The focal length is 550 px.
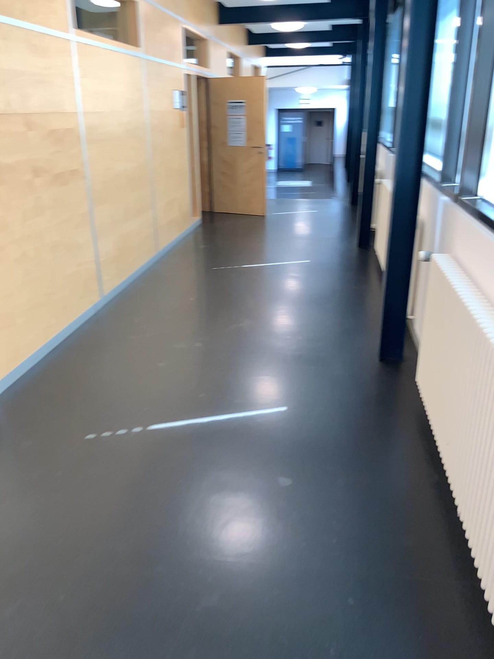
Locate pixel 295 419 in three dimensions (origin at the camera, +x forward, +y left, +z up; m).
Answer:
(2.98, -0.27, -0.53)

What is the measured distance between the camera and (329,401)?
3145 mm

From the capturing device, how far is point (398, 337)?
3.64 m

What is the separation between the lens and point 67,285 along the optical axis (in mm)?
4102

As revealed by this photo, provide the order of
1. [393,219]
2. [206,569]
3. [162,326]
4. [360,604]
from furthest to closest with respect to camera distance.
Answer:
[162,326], [393,219], [206,569], [360,604]

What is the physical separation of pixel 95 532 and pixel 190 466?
562 mm

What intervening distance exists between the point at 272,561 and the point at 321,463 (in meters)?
0.66

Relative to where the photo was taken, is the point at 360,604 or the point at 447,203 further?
the point at 447,203

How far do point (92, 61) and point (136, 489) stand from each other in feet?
11.3

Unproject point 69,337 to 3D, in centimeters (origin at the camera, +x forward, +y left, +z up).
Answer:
(406, 131, -11)

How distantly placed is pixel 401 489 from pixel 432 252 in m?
1.27

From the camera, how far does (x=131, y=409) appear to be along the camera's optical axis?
3100 mm

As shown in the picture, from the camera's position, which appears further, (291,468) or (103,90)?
(103,90)

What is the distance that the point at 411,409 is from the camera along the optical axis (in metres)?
3.06

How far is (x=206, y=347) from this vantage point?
3875mm

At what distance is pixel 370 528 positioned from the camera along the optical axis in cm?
219

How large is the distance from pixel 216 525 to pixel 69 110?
10.4ft

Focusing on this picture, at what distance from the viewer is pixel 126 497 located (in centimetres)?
239

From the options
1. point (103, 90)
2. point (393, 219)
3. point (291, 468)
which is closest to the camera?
point (291, 468)

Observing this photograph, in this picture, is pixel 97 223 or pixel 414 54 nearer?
pixel 414 54

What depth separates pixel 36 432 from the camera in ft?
9.45

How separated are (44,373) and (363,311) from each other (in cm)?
248

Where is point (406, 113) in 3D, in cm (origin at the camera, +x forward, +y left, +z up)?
(318, -93, 121)
